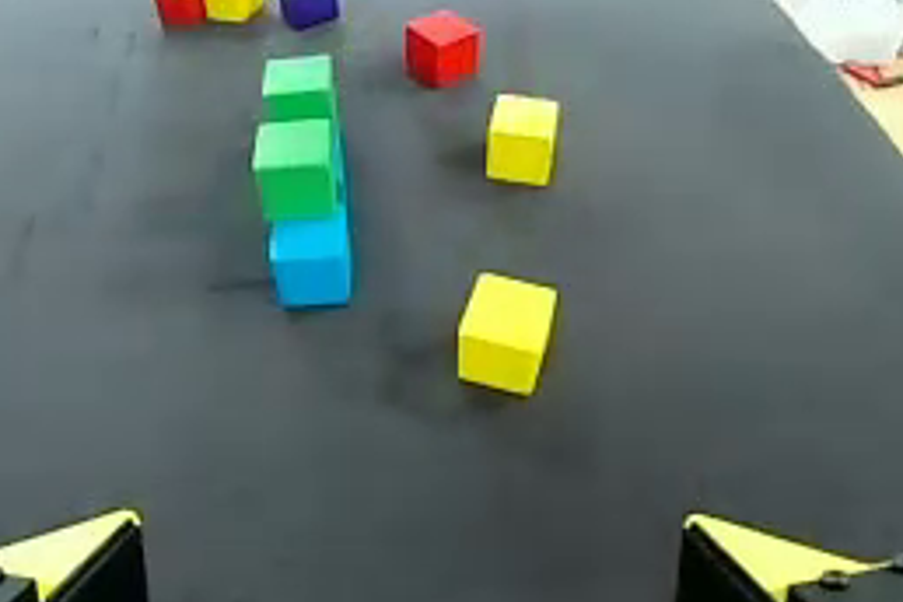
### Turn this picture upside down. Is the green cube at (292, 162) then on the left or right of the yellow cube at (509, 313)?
right

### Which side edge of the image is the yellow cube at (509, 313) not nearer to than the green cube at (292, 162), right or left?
left

